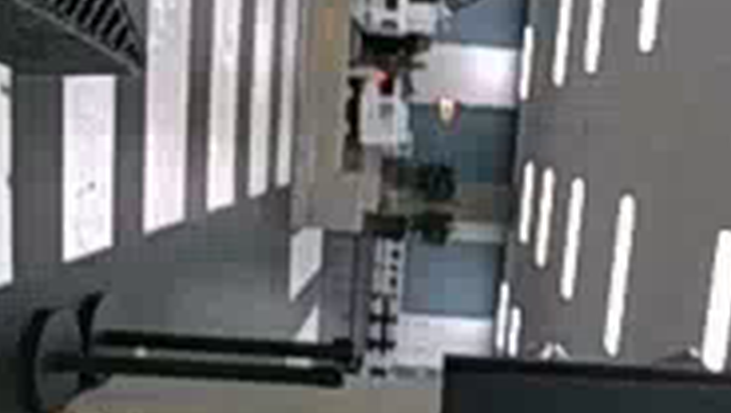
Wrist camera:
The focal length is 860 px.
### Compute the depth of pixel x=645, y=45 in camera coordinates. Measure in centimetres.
651.7

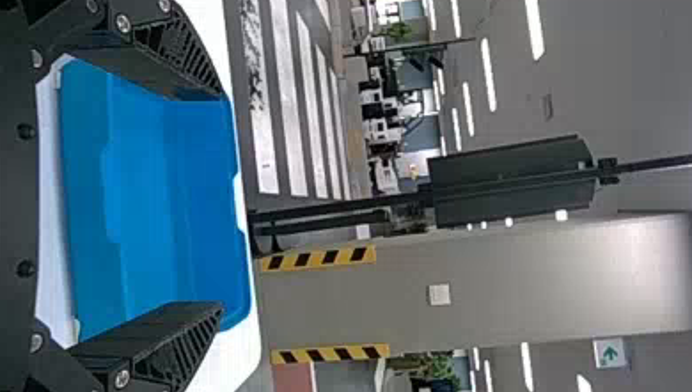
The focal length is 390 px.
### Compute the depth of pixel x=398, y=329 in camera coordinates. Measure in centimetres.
244.8

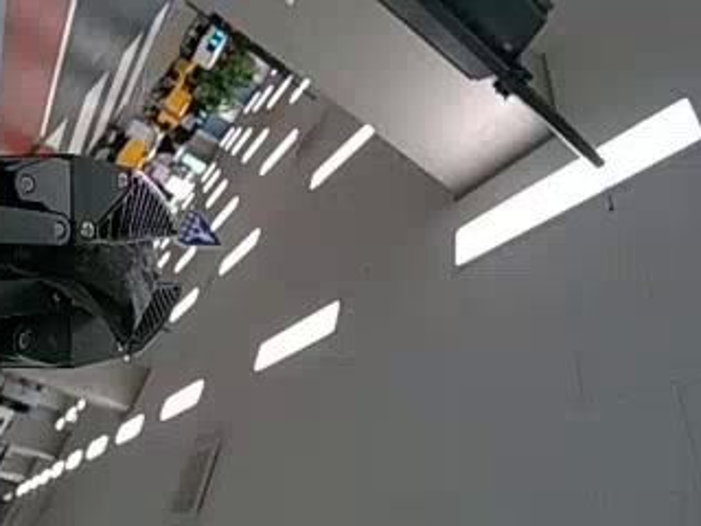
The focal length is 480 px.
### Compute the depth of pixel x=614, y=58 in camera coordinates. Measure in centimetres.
249.7

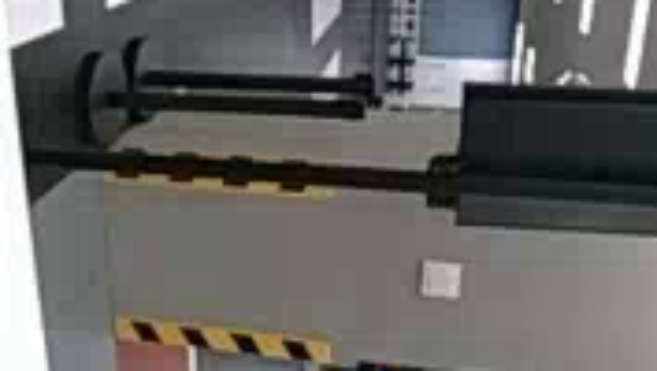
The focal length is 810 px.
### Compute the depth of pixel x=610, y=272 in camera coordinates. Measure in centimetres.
257.6

